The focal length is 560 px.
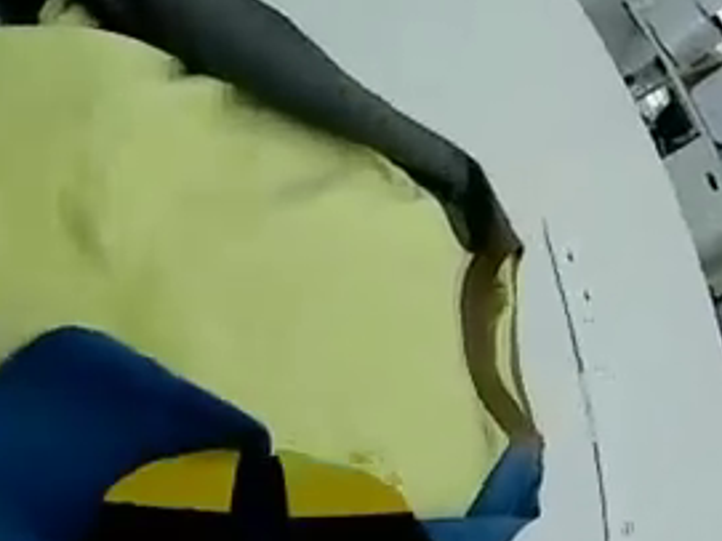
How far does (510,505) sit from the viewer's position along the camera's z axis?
28.4 cm

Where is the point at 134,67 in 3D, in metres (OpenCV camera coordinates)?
(-0.090, -0.081, 0.202)

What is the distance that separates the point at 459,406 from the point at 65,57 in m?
0.247

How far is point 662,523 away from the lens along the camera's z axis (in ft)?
1.417

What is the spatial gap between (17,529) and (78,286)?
85 millimetres

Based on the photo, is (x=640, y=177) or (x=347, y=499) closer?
(x=347, y=499)

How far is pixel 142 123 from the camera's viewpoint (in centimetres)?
20.1

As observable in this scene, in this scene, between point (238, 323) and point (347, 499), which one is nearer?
point (347, 499)

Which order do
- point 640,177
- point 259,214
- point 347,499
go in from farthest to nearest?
1. point 640,177
2. point 259,214
3. point 347,499

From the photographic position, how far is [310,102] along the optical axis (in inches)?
10.79

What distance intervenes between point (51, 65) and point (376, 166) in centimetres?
18.4

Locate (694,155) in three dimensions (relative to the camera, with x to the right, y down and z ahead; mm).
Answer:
(1374, -395, 1967)

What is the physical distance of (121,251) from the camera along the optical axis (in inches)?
7.42

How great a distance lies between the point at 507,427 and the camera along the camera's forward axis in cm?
30.3

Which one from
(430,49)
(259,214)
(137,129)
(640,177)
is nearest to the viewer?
(137,129)

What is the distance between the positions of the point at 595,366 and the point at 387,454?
0.823 feet

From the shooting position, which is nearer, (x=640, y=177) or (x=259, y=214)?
(x=259, y=214)

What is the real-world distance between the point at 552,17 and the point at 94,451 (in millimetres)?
899

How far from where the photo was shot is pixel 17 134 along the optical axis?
6.29 inches

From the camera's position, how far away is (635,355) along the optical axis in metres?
0.493

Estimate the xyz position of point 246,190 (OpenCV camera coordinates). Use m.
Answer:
(-0.050, -0.035, 0.242)

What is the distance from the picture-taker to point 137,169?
20.0 cm

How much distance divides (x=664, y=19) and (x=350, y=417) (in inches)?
103.96
